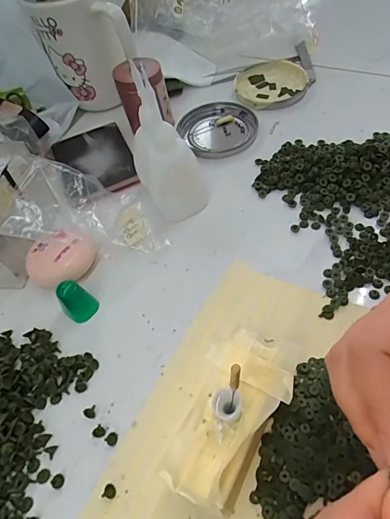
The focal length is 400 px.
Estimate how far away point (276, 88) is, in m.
0.434
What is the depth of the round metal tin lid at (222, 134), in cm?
40.1
